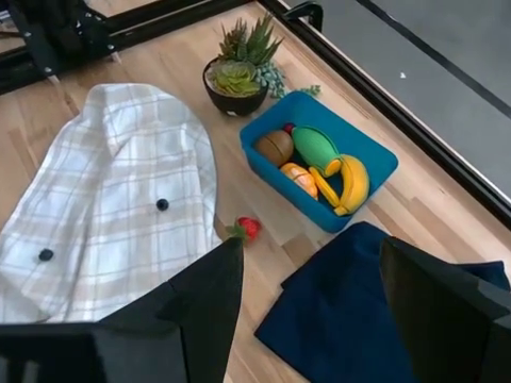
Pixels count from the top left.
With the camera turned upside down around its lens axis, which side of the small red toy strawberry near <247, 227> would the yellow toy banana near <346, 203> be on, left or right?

left

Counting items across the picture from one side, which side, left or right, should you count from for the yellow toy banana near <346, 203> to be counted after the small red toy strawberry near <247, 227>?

left

